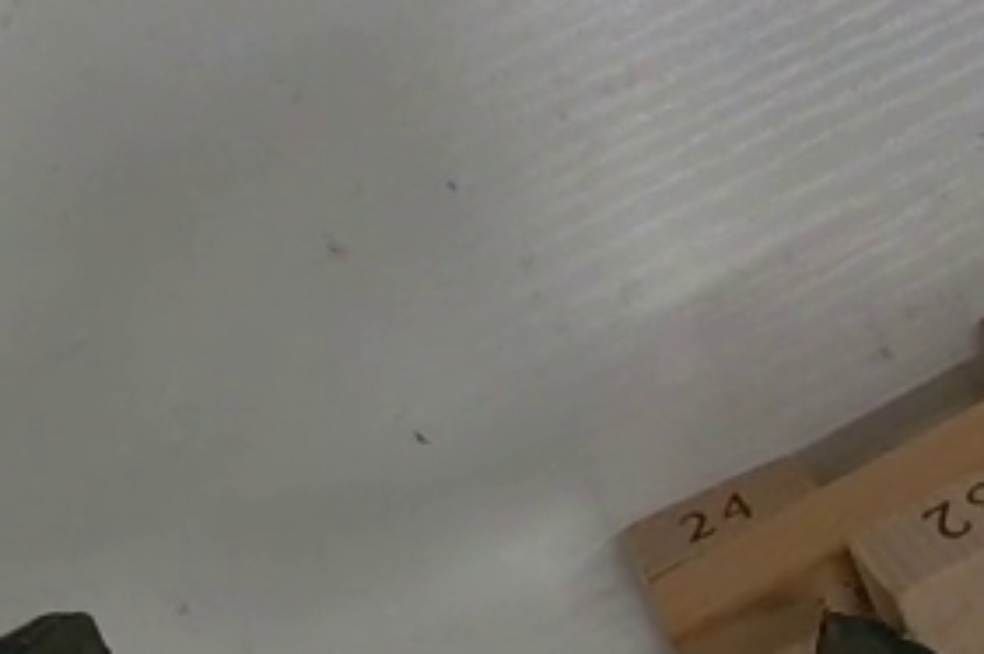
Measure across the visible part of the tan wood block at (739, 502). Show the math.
Physical size ≈ 2.5 cm
Opposite edges: (631, 557), (807, 469)
Size in the image = √((807 - 631)² + (557 - 469)²) = 197 px
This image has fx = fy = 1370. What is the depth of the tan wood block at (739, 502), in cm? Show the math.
Depth = focal length · physical size / size in the image = 1370 · 2.5 / 197 = 17.4 cm
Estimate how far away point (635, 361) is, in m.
0.17
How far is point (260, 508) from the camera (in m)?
0.17
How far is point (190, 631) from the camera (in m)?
0.18
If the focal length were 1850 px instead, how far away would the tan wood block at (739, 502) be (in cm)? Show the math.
Depth = focal length · physical size / size in the image = 1850 · 2.5 / 197 = 23.5 cm
